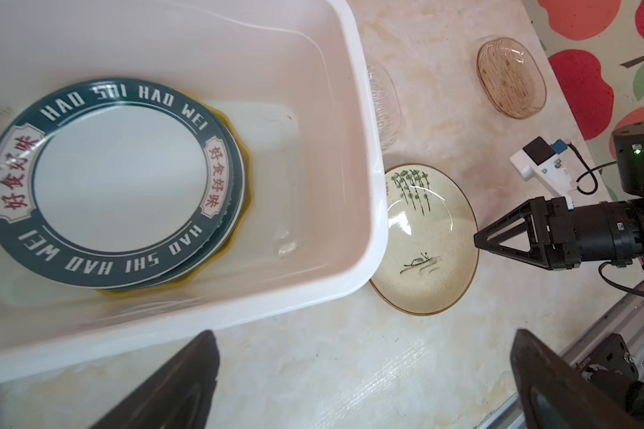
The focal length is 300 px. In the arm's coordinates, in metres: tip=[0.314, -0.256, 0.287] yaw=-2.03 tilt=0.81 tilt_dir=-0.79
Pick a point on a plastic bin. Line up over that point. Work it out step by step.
Plastic bin: at (65, 7)
Spot straight below the gripper: (309, 309)
Error right in the image ≈ -0.182 m
Error up in the image ≈ 0.196 m
Image right, in the arm's axes = (cos(yaw), sin(yaw)) = (cos(-2.03), sin(-2.03)) = (-0.443, -0.896)
Image up, in the arm's axes = (-sin(yaw), cos(yaw)) = (0.896, -0.443)
Move = error right × image right + error up × image up = -0.182 × (-0.443, -0.896) + 0.196 × (0.896, -0.443) = (0.256, 0.076) m
Goal = tip + move = (0.314, -0.256) + (0.256, 0.076) = (0.570, -0.180) m
Length of the move = √(0.256² + 0.076²) = 0.267 m
Already lined up (within 0.02 m)? 0.267 ≥ 0.02, so no
